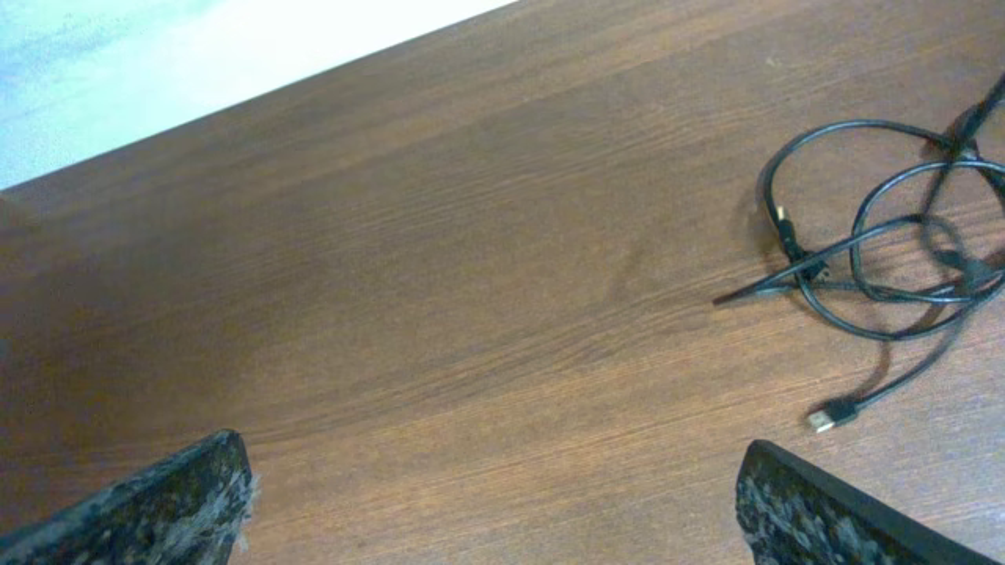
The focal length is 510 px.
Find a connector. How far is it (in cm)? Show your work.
Location: (839, 410)
Edge pixels: (810, 422), (857, 405)
Apparent size = sqrt((857 - 810)^2 + (422 - 405)^2) = 50 px
Physical size ≈ 3.6 cm
Distance = focal length * physical size / apparent size = 510 * 3.6 / 50 = 36.7 cm
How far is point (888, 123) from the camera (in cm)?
43.6
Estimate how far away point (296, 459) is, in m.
0.439
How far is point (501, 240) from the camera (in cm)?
47.4
